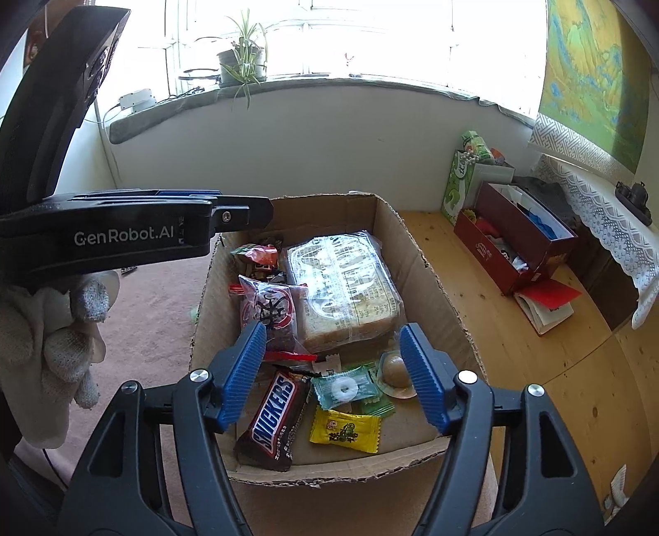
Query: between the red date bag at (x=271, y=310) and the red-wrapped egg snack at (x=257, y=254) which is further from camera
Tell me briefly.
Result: That's the red-wrapped egg snack.
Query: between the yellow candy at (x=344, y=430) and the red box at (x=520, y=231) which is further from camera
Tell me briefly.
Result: That's the red box.
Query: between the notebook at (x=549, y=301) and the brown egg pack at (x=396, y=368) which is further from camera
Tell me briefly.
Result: That's the notebook.
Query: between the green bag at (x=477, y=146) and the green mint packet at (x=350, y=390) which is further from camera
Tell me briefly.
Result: That's the green bag.
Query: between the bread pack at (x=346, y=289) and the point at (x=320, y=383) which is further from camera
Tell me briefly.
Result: That's the bread pack at (x=346, y=289).
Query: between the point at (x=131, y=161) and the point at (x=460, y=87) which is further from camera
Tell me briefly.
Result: That's the point at (x=460, y=87).
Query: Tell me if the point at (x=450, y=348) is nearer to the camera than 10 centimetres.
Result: No.
